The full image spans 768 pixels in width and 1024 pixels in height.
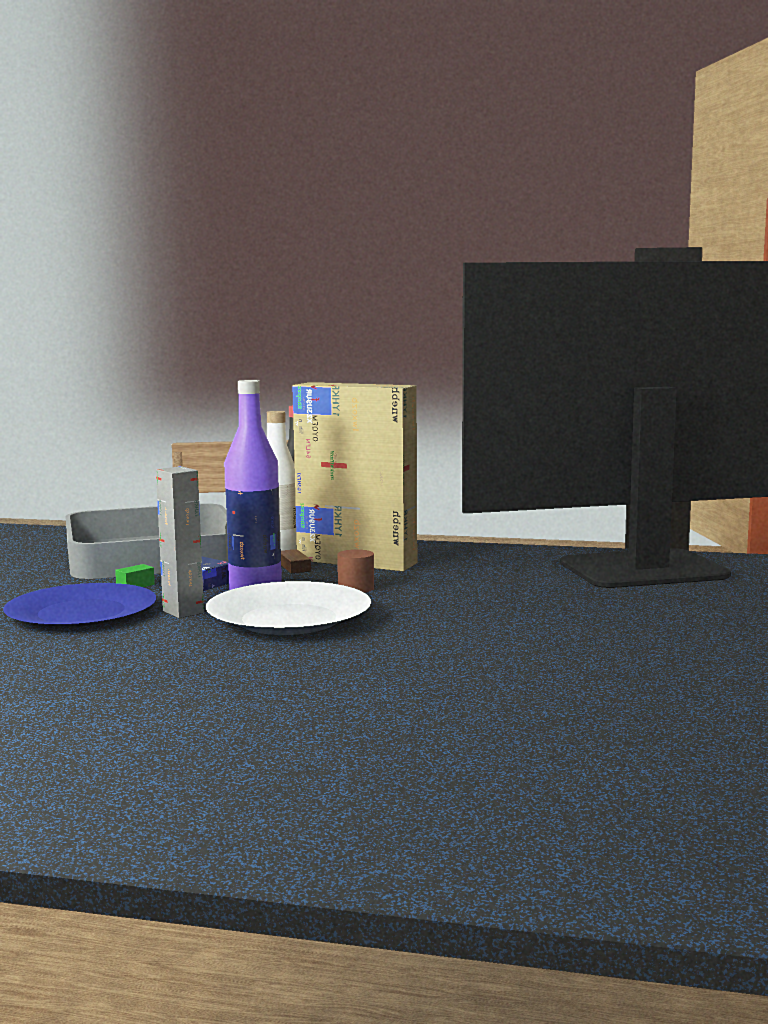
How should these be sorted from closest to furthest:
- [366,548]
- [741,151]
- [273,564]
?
[273,564] → [366,548] → [741,151]

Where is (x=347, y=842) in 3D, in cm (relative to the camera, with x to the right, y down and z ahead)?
(-2.9, 26.1, 88.2)

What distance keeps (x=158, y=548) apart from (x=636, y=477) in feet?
2.392

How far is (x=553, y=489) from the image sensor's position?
5.407 feet

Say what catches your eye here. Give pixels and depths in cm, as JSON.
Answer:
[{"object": "block", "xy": [295, 561], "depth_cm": 170.8}]

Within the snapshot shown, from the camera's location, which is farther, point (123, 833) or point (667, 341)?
point (667, 341)

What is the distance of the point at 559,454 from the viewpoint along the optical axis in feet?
5.379

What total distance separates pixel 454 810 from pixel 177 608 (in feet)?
2.144

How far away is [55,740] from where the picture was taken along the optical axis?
3.568 feet

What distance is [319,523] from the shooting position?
1761 millimetres

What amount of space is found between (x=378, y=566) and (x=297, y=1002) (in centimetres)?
100.5

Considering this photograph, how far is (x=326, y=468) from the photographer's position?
173.8cm

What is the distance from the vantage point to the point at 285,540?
1.835 meters

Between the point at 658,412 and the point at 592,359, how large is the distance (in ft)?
0.409

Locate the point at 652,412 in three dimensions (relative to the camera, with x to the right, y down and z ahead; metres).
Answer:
(0.392, -0.145, 1.630)

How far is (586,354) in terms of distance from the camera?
63.74 inches

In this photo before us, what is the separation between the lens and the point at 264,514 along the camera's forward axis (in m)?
1.578

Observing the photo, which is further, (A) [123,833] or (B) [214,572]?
(B) [214,572]
